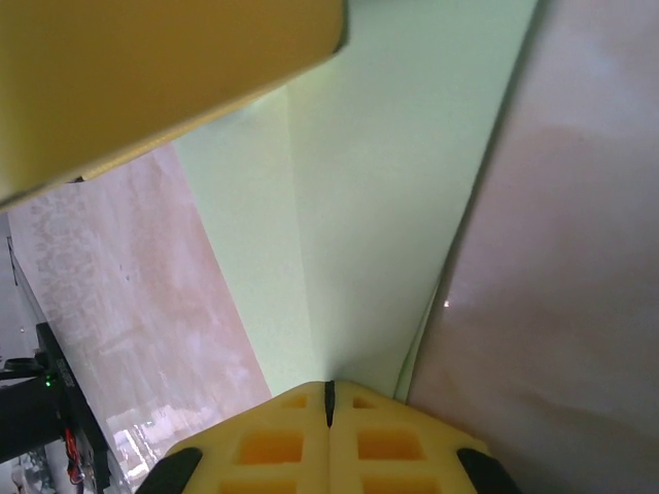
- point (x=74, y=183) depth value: 24.3 centimetres
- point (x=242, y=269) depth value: 11.7 centimetres
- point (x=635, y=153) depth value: 4.7 centimetres
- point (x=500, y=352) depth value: 6.4 centimetres
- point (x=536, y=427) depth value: 6.2 centimetres
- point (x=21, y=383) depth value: 36.6 centimetres
